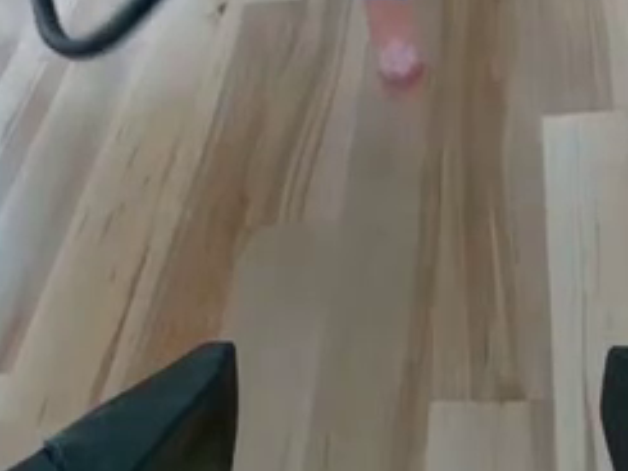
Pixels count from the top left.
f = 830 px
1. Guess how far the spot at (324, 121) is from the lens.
0.403 meters.
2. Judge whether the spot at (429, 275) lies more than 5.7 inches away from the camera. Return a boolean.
True
